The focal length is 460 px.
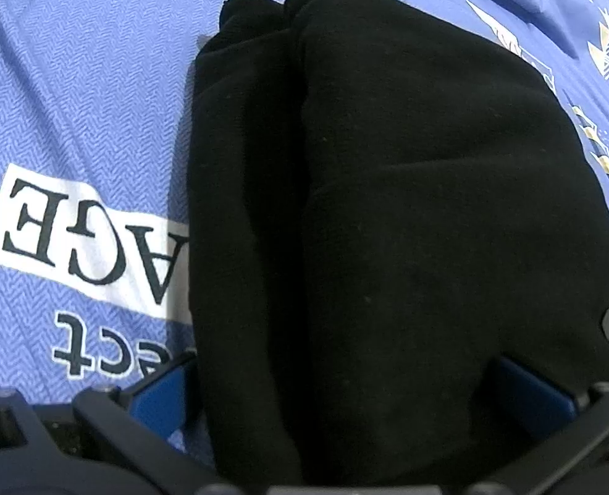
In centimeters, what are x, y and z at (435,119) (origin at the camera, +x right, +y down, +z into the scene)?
(4.3, -4.3, 14.7)

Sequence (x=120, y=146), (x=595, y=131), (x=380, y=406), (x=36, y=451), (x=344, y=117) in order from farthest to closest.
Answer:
(x=595, y=131), (x=120, y=146), (x=344, y=117), (x=380, y=406), (x=36, y=451)

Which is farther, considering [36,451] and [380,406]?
[380,406]

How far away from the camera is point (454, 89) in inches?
6.25

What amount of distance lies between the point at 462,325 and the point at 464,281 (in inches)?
0.53

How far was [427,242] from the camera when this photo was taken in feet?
0.420

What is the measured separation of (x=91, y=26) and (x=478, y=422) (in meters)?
0.208

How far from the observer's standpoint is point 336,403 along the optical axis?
0.110m

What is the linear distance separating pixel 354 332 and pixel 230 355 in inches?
1.35

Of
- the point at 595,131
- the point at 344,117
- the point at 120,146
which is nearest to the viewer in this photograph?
the point at 344,117

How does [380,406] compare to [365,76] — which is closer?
[380,406]

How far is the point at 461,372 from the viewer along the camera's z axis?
121 mm

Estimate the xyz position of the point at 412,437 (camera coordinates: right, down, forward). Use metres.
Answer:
(0.027, 0.049, 0.109)

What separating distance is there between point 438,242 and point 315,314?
4.2 centimetres

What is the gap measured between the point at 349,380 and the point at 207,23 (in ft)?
0.602

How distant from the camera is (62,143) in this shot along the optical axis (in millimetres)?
140

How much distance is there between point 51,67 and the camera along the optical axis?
150 millimetres

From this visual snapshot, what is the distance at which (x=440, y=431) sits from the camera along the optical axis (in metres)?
0.113

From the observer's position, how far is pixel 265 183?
0.469ft

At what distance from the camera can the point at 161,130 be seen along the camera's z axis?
166mm

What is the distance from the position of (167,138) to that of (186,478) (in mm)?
131

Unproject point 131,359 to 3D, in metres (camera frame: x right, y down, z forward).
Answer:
(-0.051, 0.032, 0.127)

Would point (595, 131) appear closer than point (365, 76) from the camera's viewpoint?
No
